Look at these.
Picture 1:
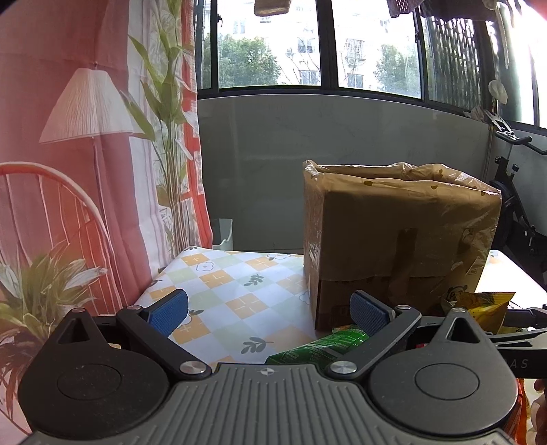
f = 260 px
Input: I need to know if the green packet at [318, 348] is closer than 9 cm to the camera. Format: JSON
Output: {"value": false}
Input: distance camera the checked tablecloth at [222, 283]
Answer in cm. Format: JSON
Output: {"value_cm": 48.5}
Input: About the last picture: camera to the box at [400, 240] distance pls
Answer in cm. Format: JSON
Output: {"value_cm": 28.8}
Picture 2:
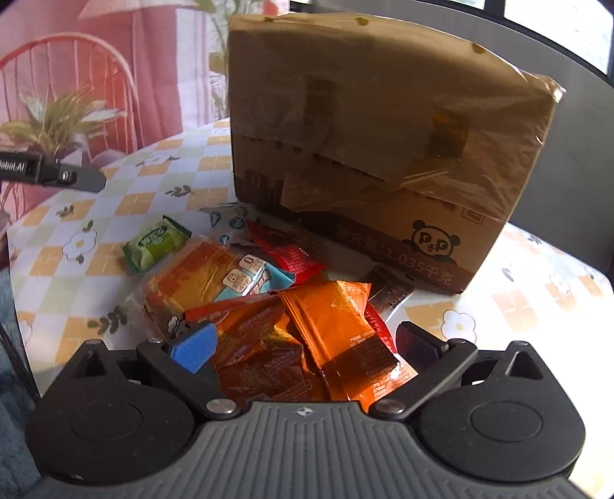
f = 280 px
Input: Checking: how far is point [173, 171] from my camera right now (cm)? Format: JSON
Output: {"value_cm": 41.5}
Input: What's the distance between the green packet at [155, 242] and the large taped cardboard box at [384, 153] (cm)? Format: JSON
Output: {"value_cm": 23.5}
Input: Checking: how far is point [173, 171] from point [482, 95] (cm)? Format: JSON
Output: {"value_cm": 42.7}
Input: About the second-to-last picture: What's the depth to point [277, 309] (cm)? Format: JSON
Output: {"value_cm": 41.0}
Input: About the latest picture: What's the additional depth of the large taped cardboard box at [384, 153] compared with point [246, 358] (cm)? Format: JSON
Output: {"value_cm": 8.2}
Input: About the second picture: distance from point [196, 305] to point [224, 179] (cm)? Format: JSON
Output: {"value_cm": 25.3}
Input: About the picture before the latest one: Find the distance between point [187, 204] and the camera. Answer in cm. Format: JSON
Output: {"value_cm": 71.5}
